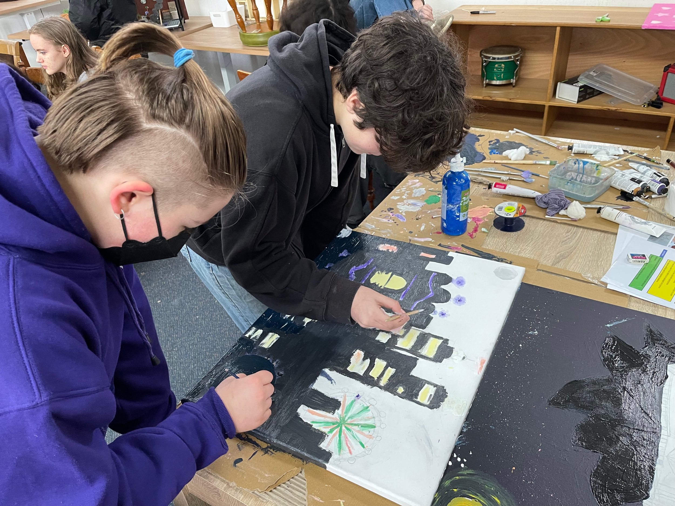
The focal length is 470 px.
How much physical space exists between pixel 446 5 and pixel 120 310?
9.64 ft

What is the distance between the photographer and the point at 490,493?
0.72 metres

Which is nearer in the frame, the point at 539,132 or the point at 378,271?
the point at 378,271

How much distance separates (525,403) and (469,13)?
2.59 m

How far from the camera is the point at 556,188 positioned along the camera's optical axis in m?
1.44

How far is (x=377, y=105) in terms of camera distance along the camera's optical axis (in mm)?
913

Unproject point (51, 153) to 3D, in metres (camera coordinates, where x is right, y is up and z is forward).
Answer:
(-0.37, 0.13, 0.61)

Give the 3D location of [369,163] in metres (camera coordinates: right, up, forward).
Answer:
(0.16, 0.43, 2.27)

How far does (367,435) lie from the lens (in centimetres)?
81

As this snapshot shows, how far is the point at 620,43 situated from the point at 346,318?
8.58ft

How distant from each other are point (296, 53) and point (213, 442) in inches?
31.2

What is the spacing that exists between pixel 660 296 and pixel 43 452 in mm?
1176

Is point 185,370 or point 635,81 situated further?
point 635,81

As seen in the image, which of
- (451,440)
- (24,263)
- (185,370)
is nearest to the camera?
(24,263)

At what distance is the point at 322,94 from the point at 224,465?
76 centimetres

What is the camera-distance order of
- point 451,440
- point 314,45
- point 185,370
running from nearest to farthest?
point 451,440, point 314,45, point 185,370

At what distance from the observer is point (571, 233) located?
1.29 metres

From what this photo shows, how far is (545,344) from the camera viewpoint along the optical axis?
95cm

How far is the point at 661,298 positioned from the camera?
1.04m

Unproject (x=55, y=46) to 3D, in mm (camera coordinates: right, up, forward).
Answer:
(-1407, 1031, 2332)

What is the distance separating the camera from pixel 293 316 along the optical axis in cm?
107

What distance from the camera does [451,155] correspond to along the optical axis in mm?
1022

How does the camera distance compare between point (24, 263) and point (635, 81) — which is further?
point (635, 81)
